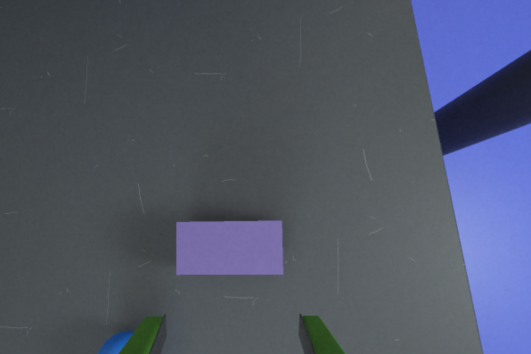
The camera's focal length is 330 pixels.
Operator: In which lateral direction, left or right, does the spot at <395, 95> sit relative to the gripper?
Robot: Right.
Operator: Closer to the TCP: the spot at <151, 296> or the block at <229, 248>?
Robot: The block at <229, 248>.
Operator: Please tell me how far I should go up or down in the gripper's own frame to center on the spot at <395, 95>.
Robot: Up by 10.4 cm.
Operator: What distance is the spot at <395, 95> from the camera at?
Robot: 28.2 cm.
